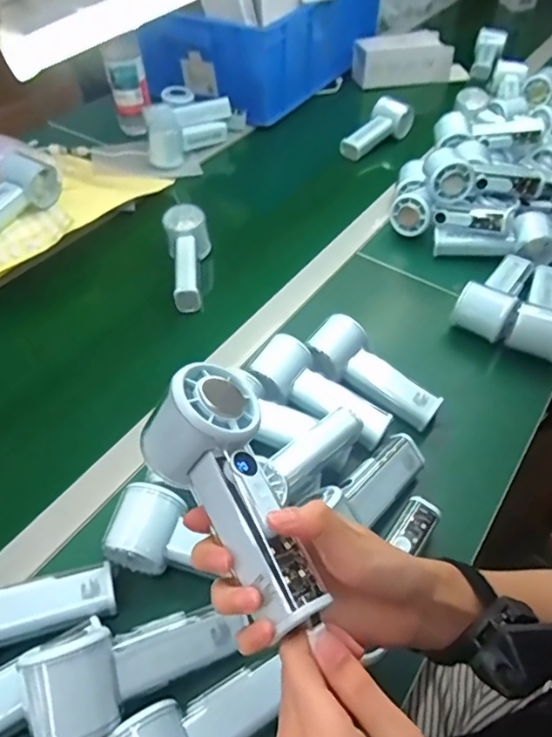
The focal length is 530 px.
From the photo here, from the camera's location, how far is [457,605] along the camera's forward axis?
31.6 cm

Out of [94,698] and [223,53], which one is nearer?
[94,698]

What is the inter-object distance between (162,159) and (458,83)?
74.6cm

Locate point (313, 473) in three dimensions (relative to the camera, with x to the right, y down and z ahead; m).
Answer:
(0.035, 0.096, 0.484)

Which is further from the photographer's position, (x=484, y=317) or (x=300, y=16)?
(x=300, y=16)

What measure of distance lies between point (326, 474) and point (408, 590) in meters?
0.217

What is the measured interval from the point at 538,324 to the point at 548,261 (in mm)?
160

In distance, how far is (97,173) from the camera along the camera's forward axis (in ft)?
2.830

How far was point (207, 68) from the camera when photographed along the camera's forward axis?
100.6 cm

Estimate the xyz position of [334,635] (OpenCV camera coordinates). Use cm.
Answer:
(2.9, 13.1, 26.0)

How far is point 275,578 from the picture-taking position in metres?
0.263

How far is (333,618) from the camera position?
291 millimetres

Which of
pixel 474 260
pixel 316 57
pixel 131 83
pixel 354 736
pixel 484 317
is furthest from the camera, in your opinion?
pixel 316 57

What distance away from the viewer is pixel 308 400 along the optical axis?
55.0 centimetres

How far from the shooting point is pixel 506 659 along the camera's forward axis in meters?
0.279

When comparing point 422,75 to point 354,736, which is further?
point 422,75

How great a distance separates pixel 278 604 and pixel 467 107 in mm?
979

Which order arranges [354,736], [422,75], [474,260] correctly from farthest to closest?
[422,75] → [474,260] → [354,736]

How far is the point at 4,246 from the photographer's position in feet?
2.127

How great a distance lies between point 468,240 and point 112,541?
584mm

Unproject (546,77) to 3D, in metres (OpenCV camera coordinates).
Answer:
(0.520, -0.560, 1.017)

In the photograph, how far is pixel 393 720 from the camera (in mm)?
240

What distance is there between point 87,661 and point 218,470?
16.7 cm
